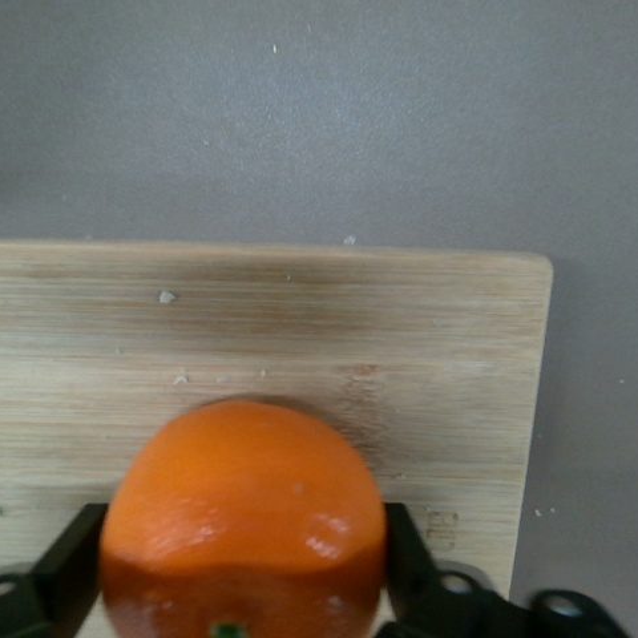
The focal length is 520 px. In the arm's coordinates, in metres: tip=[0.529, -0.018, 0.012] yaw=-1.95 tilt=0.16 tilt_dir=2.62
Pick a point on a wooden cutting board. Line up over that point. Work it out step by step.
Wooden cutting board: at (8, 346)
Spot straight below the gripper: (250, 487)
Offset right in the image: about -0.072 m
Offset up in the image: about 0.056 m
Image right, in the arm's axes = (cos(yaw), sin(yaw)) = (cos(-1.95), sin(-1.95)) = (-0.370, -0.929)
Image up, in the arm's axes = (-sin(yaw), cos(yaw)) = (0.929, -0.370)
Move = offset right * image right + offset up * image up = -0.072 * (-0.370, -0.929) + 0.056 * (0.929, -0.370) = (0.079, 0.046) m
Target = tip + move = (0.529, -0.018) + (0.079, 0.046) = (0.608, 0.028) m
Length of the move = sqrt(0.079^2 + 0.046^2) = 0.091 m
Lined up before moving (within 0.02 m)? 0.091 >= 0.02, so no
